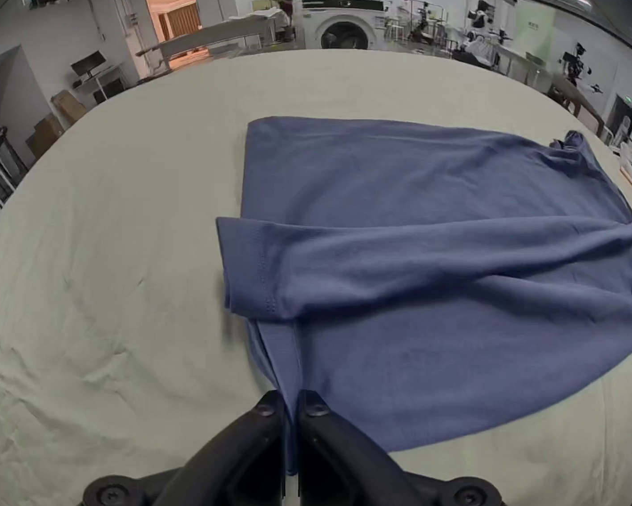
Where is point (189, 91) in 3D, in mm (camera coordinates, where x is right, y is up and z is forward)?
(-254, 353, 423)

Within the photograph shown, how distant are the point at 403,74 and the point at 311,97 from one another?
10.10 inches

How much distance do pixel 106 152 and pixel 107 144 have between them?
0.041 m

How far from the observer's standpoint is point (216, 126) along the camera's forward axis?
27.9 centimetres

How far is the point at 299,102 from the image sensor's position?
31.2cm

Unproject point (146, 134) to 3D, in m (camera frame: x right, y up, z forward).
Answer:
(-0.251, 0.191, 0.303)

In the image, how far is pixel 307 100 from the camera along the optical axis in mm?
315

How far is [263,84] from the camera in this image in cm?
38.4

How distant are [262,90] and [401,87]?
9.15 inches

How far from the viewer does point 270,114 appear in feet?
0.942

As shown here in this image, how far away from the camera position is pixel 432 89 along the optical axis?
374 mm

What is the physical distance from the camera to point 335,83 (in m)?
0.366

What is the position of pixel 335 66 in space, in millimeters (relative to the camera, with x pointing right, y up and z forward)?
(48, 395, 445)

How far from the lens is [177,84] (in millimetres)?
496

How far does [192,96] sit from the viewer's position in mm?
393
